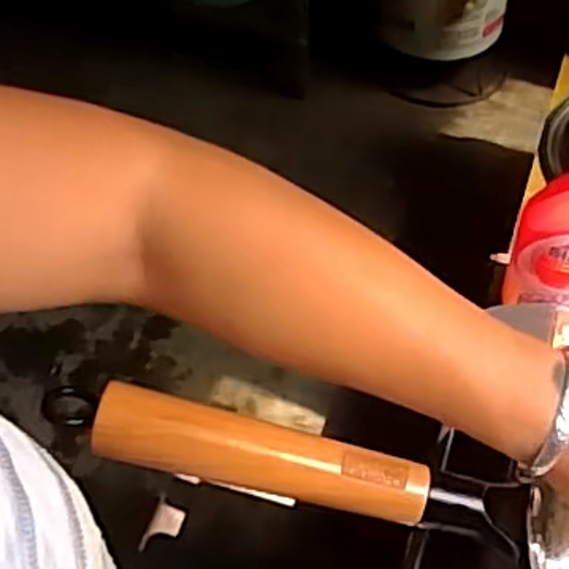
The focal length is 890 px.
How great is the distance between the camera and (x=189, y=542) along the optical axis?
1377 mm

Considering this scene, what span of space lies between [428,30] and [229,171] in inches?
59.81

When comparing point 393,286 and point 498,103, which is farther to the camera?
point 498,103

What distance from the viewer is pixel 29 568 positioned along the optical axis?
24.5 cm

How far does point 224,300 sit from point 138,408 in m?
0.067

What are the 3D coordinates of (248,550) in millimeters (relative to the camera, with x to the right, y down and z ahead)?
(-56, 412, 1374)

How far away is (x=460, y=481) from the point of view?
40.4 cm

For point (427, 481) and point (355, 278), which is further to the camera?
point (427, 481)

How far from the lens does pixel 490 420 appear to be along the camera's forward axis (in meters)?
0.366

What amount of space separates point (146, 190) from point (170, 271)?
3.7 cm

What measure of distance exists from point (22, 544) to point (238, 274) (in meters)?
0.145

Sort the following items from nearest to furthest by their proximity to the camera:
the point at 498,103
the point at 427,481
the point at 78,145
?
the point at 78,145, the point at 427,481, the point at 498,103

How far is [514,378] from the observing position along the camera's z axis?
0.365 m

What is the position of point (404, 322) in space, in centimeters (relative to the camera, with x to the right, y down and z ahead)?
(5.0, 1.6, 36.3)

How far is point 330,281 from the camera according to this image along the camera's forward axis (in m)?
0.360

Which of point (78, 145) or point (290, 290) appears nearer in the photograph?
point (78, 145)

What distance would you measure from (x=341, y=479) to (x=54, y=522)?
162 mm

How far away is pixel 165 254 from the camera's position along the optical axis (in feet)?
1.170

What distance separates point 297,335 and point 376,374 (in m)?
0.037

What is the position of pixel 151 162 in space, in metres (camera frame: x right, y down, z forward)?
(-0.051, -0.047, 0.346)

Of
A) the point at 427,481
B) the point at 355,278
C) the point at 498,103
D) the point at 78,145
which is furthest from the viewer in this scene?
the point at 498,103

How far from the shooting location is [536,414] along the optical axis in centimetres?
36.2

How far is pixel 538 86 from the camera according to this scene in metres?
1.892
